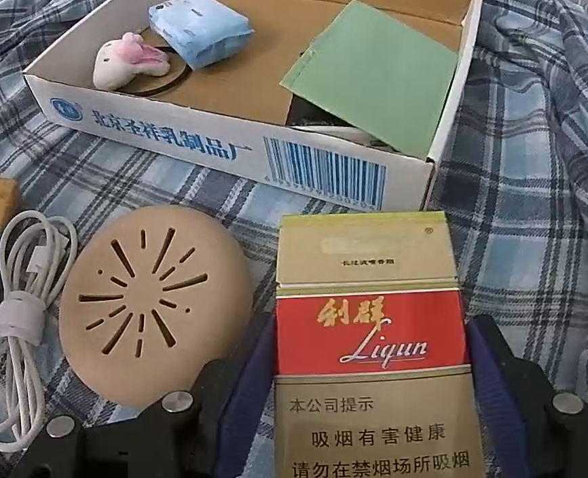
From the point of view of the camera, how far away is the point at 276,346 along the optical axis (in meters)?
0.117

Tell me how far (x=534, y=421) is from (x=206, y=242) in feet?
0.402

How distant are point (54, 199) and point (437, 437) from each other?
211 millimetres

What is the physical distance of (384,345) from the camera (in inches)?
4.40

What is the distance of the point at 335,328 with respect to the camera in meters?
0.116

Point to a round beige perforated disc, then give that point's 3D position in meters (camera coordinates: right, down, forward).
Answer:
(151,291), at (-0.053, 0.019, 0.147)

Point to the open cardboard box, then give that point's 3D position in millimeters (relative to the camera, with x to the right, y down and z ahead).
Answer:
[247, 148], at (-20, -37, 168)

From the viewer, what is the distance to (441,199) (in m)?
0.175

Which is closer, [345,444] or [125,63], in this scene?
[345,444]

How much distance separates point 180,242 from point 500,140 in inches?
6.26

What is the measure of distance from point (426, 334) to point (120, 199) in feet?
0.512

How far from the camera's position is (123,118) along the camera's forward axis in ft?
0.618

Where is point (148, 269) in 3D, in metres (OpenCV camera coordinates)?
(-0.056, 0.012, 0.152)

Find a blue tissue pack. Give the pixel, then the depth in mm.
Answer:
[197,24], 227 mm

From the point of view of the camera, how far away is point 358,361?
0.111 meters

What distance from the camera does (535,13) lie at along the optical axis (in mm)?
222

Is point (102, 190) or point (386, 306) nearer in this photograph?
point (386, 306)

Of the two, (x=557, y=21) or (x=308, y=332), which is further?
(x=557, y=21)

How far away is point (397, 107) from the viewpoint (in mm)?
175

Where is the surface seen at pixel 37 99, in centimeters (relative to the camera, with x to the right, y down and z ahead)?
(-16.4, -8.1, 21.4)

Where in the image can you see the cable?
[19, 304]

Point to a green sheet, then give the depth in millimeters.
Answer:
(375, 79), 181 millimeters
